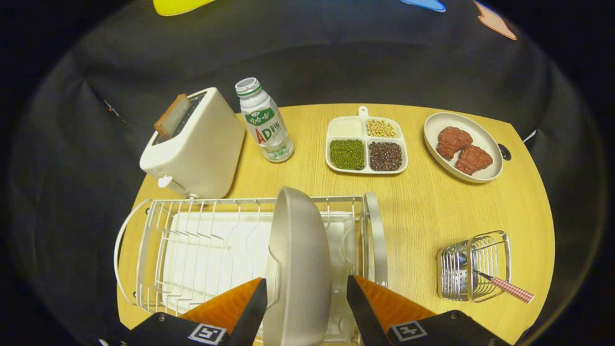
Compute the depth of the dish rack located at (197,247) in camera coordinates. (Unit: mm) It's roughly 305 millimetres from the lens.
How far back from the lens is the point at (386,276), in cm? Close to 14.7 centimetres.
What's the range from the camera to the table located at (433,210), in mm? 291 millimetres or so.
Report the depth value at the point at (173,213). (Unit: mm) Approximately 360 millimetres.
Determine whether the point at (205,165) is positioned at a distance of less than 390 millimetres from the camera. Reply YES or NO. YES
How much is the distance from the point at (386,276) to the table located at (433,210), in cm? Around 20.6 centimetres, point to point.
